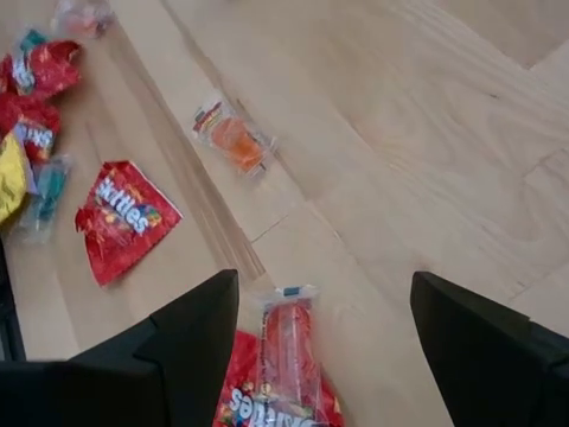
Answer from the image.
the red candy packet seen at (127, 217) est. width (centimetres): 6.2
the red candy packet seen at (127, 217) range from camera (centimetres): 26.5
